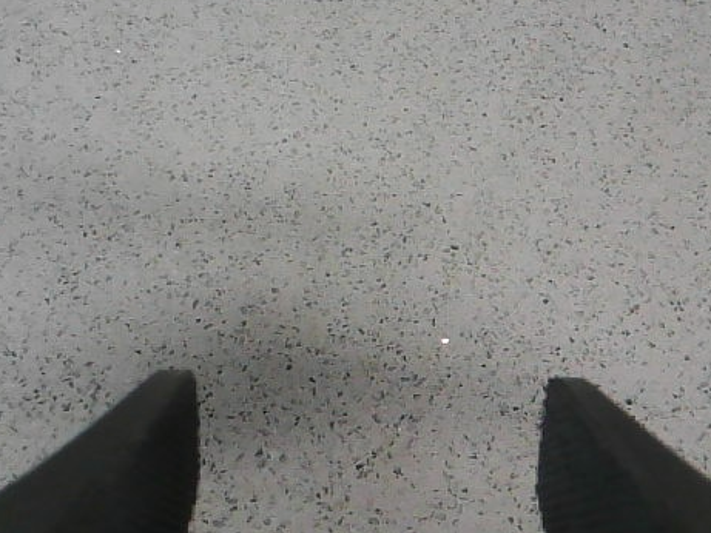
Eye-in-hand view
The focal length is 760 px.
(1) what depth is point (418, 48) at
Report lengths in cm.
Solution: 38.0 cm
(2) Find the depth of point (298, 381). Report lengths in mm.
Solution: 303 mm
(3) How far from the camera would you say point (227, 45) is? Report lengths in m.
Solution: 0.374 m
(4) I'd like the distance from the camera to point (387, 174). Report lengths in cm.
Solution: 34.7 cm
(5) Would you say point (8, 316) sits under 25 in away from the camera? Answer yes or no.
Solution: yes
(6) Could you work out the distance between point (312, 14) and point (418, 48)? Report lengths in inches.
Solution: 2.3 in
